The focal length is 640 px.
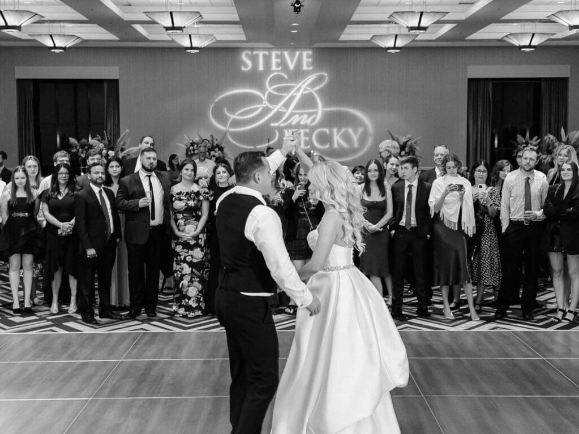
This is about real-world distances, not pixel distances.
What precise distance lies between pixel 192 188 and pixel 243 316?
11.4ft

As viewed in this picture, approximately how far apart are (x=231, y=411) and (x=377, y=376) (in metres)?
0.78

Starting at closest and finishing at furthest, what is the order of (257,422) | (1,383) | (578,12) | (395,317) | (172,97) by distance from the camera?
(257,422) → (1,383) → (395,317) → (578,12) → (172,97)

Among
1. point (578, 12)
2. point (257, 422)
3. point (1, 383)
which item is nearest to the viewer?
point (257, 422)

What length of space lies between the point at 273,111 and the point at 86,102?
4172 millimetres

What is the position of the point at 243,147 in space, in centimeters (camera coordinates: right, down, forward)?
(-103, -154, 1408)

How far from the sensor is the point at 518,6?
1035 centimetres

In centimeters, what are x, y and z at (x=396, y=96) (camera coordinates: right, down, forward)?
(239, -269, 1422)

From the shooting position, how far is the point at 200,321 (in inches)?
242

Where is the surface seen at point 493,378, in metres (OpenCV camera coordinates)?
(1.38, 1.09, 4.30)

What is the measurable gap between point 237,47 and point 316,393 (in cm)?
1189

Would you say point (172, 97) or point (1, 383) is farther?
point (172, 97)

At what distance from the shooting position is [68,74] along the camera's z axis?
1397cm

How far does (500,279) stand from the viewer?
6.42 m

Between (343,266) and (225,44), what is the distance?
442 inches

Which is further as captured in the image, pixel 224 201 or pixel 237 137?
pixel 237 137

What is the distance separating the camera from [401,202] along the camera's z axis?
622 cm

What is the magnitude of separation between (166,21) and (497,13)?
5549mm

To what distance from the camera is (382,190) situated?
20.9 ft

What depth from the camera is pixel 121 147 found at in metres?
9.56

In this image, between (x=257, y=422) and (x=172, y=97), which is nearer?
(x=257, y=422)

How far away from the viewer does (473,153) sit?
14345 millimetres

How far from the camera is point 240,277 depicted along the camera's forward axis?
9.70 feet
